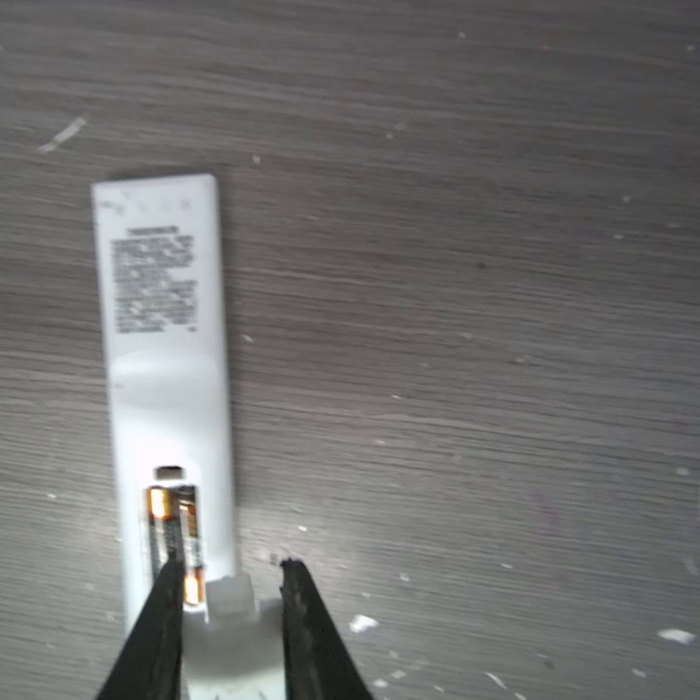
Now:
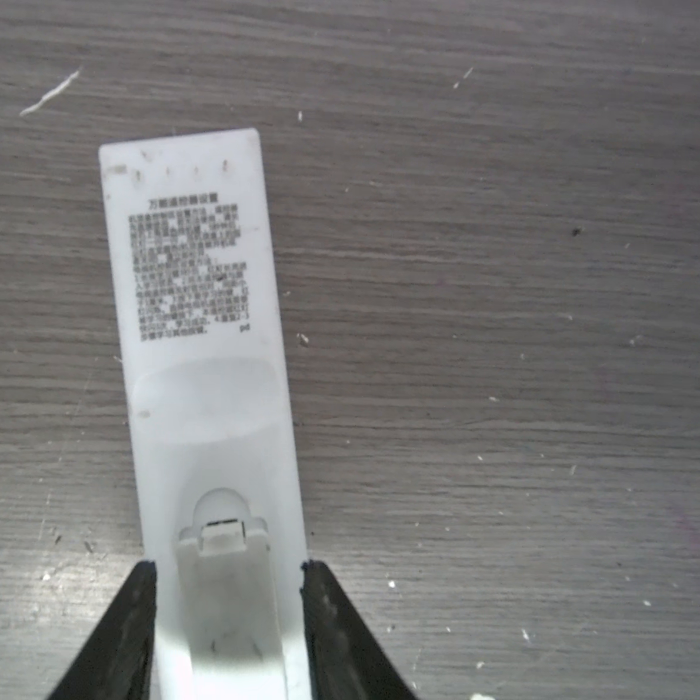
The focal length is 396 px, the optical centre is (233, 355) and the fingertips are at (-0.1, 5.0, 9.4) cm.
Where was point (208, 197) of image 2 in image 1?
[170, 229]
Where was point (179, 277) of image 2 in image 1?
[146, 289]
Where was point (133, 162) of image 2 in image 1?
[116, 199]
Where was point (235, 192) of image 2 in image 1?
[191, 226]
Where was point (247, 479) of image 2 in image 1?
[192, 442]
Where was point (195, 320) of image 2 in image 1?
[156, 321]
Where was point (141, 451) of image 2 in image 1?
[116, 412]
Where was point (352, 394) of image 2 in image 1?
[282, 384]
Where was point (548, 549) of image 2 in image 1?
[429, 516]
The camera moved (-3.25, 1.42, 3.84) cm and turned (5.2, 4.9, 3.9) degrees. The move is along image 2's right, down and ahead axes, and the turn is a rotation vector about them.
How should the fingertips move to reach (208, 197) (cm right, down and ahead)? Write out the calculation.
Same point in image 1: (170, 229)
Lens distortion: small
With the camera's turn undone = (170, 229) rotated by (-5.2, -4.9, -3.9) degrees = (129, 271)
Shift in x = 129 - 208 = -79 px
Pixels from centre = 129 - 233 = -104 px
Depth = (focal length * move right - pixels from centre * move ahead) / shift = (396 * (-3.25) - (-104) * 3.84) / (-79) = (-1287 - (-399.36)) / (-79) = -887.64 / (-79) = 11.2 cm
Right of the camera ~ -0.7 cm
Down from the camera ~ -4.2 cm
Offset = (right, down, depth) - fingertips = (-0.7, -4.2, 11.2) - (-0.1, 5.0, 9.4) = (-0.6, -9.2, 1.8) cm
Is that point where the fingertips would close? no
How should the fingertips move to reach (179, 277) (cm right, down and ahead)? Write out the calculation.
Same point in image 1: (146, 289)
Lens distortion: small
With the camera's turn undone = (146, 289) rotated by (-5.2, -4.9, -3.9) degrees = (108, 332)
Shift in x = 108 - 179 = -71 px
Pixels from centre = 108 - 233 = -125 px
Depth = (focal length * move right - pixels from centre * move ahead) / shift = (396 * (-3.25) - (-125) * 3.84) / (-71) = (-1287 - (-480)) / (-71) = -807 / (-71) = 11.4 cm
Right of the camera ~ -1.6 cm
Down from the camera ~ -2.1 cm
Offset = (right, down, depth) - fingertips = (-1.6, -2.1, 11.4) - (-0.1, 5.0, 9.4) = (-1.5, -7.1, 2.0) cm
Is that point where the fingertips would close? no
